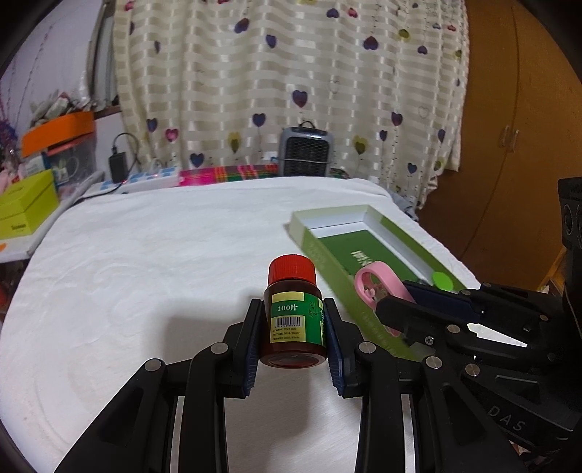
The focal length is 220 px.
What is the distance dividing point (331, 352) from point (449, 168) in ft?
3.570

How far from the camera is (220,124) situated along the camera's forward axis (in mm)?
596

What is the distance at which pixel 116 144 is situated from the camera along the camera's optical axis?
0.522 metres

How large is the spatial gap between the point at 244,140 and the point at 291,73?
0.925ft

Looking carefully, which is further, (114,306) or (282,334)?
(114,306)

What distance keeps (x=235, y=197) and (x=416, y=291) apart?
33.2cm

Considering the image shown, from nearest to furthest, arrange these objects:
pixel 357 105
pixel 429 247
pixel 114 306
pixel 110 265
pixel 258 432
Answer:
pixel 258 432, pixel 114 306, pixel 110 265, pixel 429 247, pixel 357 105

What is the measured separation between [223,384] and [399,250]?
1.017ft

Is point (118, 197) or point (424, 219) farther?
point (424, 219)

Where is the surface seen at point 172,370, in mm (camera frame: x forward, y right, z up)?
(65, -44, -46)

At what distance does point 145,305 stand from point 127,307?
2.2 cm

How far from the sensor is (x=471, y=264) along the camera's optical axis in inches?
30.00

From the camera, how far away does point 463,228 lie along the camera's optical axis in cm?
78.7

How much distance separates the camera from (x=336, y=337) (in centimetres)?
8.2

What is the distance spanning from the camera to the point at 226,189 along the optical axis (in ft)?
1.305

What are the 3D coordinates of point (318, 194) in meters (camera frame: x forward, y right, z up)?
(0.429, 0.056, 0.103)

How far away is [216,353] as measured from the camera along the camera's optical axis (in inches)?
2.82

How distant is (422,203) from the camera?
0.944 meters

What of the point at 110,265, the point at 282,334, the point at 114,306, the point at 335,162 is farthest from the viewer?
the point at 335,162

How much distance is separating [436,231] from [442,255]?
0.784 meters

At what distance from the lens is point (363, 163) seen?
2.674 ft

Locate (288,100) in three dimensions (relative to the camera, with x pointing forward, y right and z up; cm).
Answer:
(63.0, -0.7, 48.4)

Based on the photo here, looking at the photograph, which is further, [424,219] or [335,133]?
[424,219]
